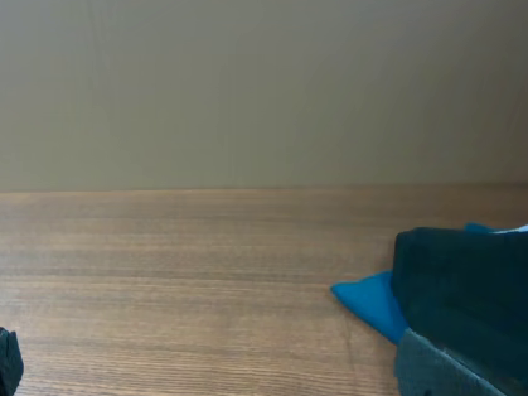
Operator: Left or right of the claw is the black garment at (x=504, y=294)?
Robot: Right.
Operator: Tool tip moves 10 cm along its heading. Still short of the black garment at (x=504, y=294) afterwards?
Robot: Yep.
